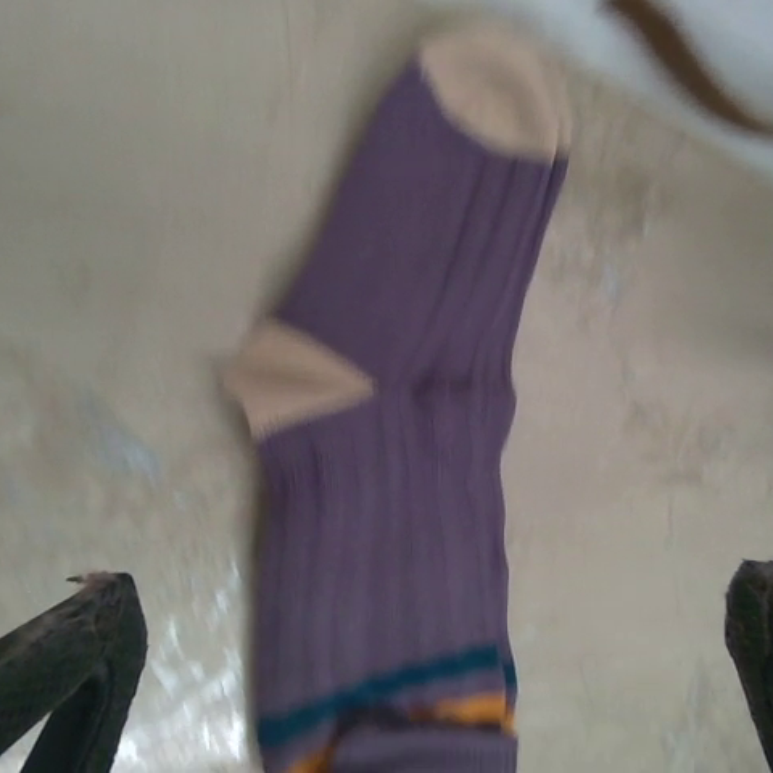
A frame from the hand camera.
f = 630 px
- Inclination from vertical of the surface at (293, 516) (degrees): 51 degrees
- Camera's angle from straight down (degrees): 26 degrees
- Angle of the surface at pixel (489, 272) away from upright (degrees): 87 degrees
